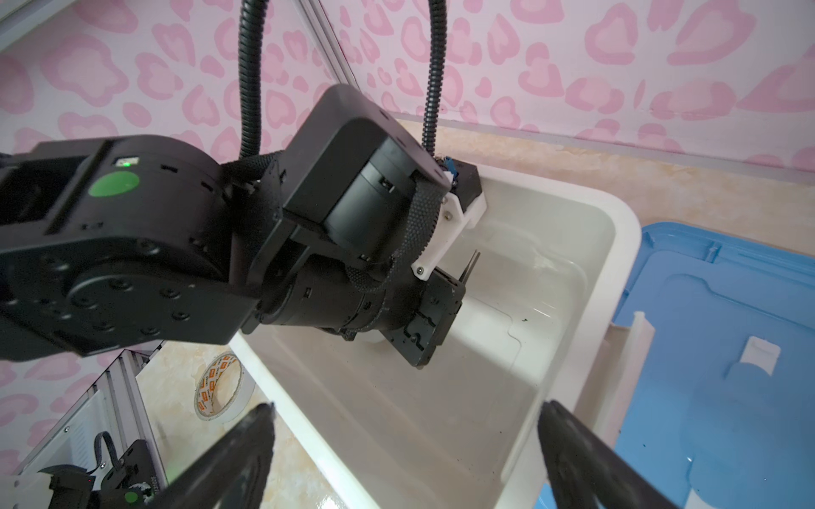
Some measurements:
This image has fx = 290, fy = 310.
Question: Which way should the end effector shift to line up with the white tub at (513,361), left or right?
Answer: right

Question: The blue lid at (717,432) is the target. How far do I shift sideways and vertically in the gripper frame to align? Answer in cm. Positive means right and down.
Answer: [+25.9, +13.9]

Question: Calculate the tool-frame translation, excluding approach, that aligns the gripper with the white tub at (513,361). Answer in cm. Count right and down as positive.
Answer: [+12.3, +15.3]

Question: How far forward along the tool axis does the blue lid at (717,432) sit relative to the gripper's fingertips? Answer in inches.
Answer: 3.3

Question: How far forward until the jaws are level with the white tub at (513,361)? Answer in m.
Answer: 0.170

